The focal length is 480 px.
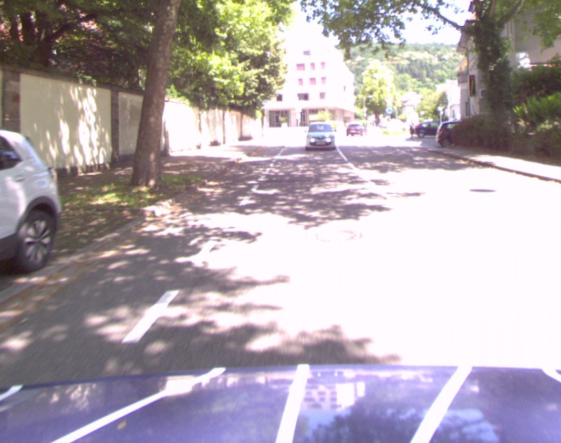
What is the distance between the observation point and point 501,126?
18.8m

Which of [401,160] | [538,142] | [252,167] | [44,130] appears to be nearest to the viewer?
[44,130]

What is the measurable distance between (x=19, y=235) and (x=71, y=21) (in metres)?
12.4

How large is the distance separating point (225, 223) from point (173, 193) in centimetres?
305

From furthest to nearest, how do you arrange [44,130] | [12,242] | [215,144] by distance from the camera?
[215,144] → [44,130] → [12,242]

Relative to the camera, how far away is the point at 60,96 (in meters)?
12.8

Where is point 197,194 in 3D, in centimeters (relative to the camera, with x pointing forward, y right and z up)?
(1169, -196, 68)

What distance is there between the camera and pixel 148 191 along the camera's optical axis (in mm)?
10455

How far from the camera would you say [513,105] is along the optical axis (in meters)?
19.4

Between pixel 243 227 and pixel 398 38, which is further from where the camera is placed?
pixel 398 38

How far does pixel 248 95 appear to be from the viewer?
113 feet

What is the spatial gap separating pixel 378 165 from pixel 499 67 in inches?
278

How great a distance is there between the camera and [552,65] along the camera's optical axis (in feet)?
70.4

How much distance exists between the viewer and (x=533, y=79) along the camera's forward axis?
73.1 feet

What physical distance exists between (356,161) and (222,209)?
1198 cm

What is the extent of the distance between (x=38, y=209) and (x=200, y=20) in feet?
36.9

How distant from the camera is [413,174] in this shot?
50.3 feet

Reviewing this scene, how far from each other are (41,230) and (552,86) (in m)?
22.9

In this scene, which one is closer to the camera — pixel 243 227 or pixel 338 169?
pixel 243 227

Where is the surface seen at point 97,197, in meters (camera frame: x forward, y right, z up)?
(10.71, -3.95, 0.59)

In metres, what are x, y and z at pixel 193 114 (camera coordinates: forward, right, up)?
(25.10, -4.64, 5.74)

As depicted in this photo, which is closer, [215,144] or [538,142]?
[538,142]

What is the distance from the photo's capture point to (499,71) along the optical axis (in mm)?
19352
